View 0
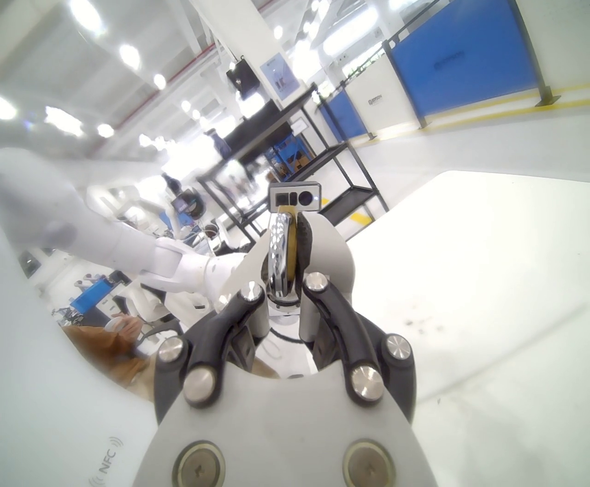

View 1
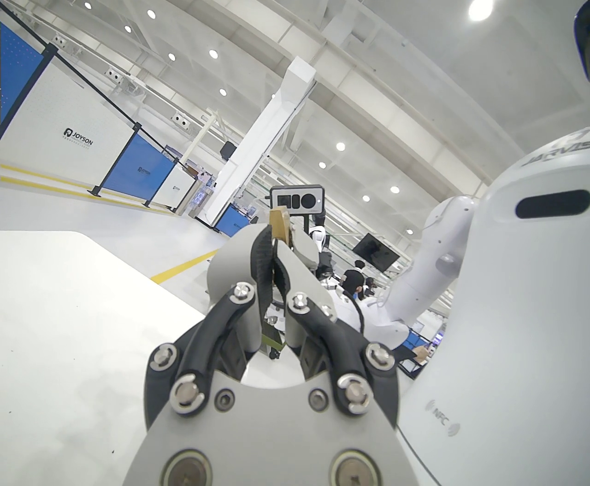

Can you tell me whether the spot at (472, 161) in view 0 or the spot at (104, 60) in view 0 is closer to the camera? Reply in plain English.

The spot at (472, 161) in view 0 is closer.

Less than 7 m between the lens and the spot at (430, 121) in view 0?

yes

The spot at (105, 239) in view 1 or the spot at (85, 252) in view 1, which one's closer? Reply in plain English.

The spot at (85, 252) in view 1.

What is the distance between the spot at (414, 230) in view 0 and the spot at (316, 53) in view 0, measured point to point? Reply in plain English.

About 5.35 m.

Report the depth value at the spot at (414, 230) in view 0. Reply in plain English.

I'd say 0.54 m.

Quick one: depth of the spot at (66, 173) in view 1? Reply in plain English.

Estimated at 2.37 m.

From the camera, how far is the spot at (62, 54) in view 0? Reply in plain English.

Its depth is about 2.27 m.

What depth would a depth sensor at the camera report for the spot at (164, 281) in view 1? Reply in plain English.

Around 2.16 m.

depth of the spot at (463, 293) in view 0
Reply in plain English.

It's about 0.34 m away.

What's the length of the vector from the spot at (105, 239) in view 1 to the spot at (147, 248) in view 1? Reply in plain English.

Around 0.52 m.

